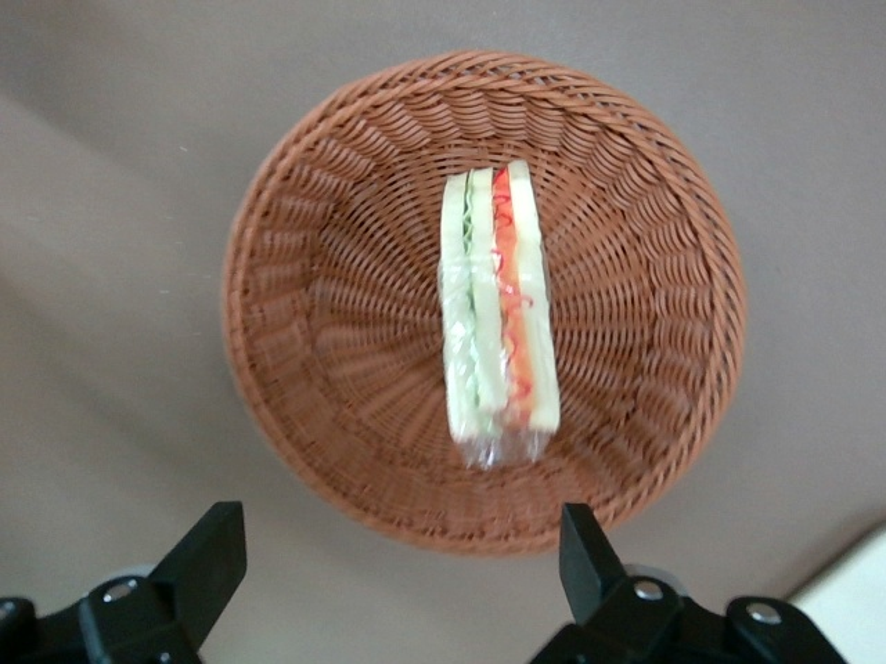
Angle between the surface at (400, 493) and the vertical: 36 deg
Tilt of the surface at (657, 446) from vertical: 26 deg
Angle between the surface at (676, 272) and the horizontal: 63 deg
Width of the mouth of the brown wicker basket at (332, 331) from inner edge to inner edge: 10.8 inches
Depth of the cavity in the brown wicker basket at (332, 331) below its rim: 1.8 inches
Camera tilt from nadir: 18 deg
